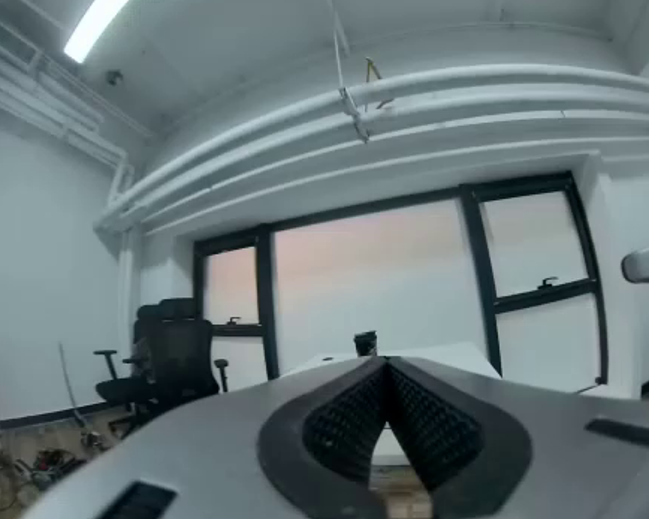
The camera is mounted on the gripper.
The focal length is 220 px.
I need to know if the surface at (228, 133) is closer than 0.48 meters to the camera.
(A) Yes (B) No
B
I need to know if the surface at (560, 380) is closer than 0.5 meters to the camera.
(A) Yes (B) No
B
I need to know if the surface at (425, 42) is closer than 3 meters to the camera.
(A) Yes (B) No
A
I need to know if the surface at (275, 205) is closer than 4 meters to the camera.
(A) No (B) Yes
B
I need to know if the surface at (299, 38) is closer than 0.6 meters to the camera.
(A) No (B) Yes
A
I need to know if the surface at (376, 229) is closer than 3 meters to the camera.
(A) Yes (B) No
A
